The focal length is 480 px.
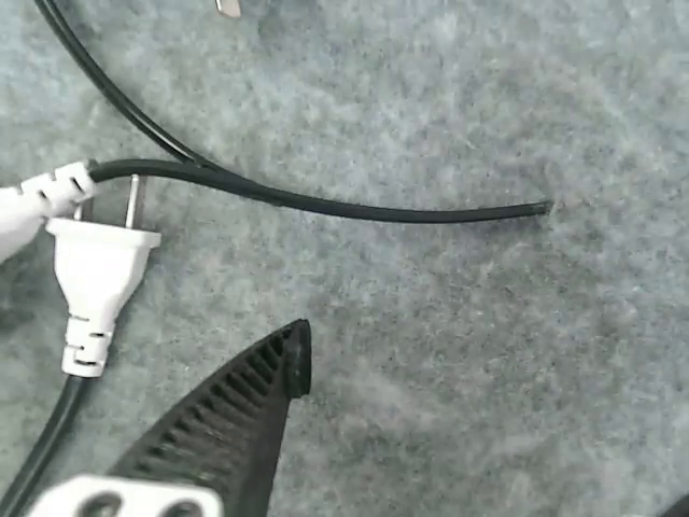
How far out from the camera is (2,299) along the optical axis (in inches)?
4.77

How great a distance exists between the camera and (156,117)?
0.130 meters

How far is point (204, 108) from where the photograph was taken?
5.20 inches

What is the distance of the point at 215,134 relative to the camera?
0.132 m

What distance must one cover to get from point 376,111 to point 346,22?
0.089 feet

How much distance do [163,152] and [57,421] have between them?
72 mm

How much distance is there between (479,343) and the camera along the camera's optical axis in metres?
0.139

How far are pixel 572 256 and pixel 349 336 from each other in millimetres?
71

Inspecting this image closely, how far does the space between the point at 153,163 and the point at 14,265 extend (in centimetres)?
4.3

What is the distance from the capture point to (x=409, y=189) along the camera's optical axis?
139mm

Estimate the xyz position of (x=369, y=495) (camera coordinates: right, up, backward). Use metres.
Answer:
(0.004, -0.064, -0.131)

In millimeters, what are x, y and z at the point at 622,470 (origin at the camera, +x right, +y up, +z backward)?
(78, -62, -142)

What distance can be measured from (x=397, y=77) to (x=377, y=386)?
0.088 m

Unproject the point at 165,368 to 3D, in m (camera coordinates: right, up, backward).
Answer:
(-0.049, -0.028, -0.125)

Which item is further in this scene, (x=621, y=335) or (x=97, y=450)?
(x=621, y=335)

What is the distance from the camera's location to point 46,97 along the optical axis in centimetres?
12.6

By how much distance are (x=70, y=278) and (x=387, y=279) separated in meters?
0.079

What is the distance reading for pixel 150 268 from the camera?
5.01 inches

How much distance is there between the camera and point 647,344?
0.147 m

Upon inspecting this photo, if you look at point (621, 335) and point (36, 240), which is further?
point (621, 335)
